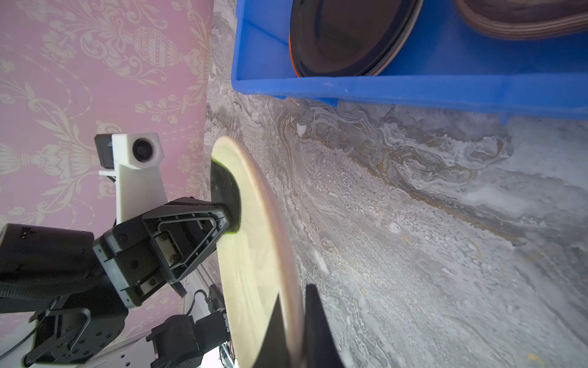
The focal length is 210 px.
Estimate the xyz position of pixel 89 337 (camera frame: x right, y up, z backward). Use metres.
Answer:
(-0.219, -0.156, -0.220)

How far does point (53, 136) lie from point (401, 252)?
0.688 m

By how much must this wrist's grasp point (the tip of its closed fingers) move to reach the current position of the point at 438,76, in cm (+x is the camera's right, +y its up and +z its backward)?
(7.2, 9.9, -0.9)

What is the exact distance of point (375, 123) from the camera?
0.746 ft

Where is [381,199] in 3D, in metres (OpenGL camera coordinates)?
(0.095, -0.019, -0.224)

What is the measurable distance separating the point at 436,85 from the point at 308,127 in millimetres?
202

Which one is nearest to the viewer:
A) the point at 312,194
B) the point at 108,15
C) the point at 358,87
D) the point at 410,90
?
the point at 410,90

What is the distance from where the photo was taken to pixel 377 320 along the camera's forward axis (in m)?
0.230

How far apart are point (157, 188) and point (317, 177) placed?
0.619 feet

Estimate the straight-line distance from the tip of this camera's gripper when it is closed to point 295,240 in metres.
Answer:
0.229

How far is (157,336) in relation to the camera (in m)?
0.387

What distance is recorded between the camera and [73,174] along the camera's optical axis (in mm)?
477

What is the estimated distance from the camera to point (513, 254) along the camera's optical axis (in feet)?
0.505

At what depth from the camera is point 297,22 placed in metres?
0.255

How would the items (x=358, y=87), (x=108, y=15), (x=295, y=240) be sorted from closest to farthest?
(x=358, y=87) → (x=295, y=240) → (x=108, y=15)

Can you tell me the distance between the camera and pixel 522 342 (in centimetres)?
15.2

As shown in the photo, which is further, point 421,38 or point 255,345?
point 421,38

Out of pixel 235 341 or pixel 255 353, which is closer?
pixel 255 353

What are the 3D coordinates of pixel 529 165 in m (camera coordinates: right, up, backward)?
(0.169, 0.010, -0.148)

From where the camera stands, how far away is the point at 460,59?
0.170m

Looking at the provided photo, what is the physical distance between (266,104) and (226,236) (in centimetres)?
25.6

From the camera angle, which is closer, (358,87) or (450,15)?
(358,87)

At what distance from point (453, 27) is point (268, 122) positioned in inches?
10.44

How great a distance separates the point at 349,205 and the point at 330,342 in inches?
7.71

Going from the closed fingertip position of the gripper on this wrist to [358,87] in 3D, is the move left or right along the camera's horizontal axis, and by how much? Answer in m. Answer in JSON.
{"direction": "right", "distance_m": 0.041}

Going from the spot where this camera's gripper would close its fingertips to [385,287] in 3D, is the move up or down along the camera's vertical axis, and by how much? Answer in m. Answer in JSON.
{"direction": "down", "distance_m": 0.057}

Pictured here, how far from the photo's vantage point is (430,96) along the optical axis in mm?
107
